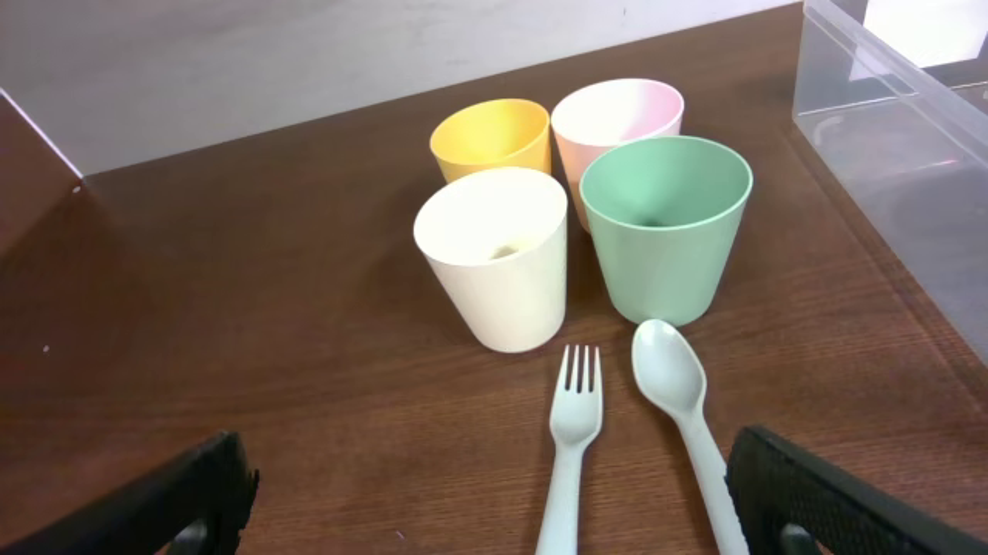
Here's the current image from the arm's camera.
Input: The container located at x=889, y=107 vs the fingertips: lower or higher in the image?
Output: higher
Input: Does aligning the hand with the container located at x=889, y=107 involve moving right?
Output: yes
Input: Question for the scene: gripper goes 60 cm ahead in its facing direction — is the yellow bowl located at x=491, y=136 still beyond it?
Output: no
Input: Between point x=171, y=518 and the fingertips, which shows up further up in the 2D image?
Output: the fingertips
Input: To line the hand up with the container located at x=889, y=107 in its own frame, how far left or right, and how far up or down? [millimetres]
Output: right by 203 mm, up by 40 mm
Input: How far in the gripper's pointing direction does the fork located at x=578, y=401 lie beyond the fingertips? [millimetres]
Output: approximately 130 mm
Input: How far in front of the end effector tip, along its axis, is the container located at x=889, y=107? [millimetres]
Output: approximately 198 mm
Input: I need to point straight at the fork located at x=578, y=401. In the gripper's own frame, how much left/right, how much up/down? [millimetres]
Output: right by 42 mm, down by 95 mm
